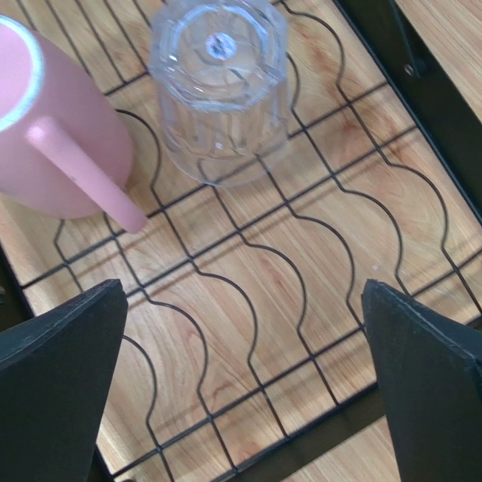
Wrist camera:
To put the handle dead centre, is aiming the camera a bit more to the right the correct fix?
No.
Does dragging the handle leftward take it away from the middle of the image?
Yes.
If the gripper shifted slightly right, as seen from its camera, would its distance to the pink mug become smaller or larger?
Larger.
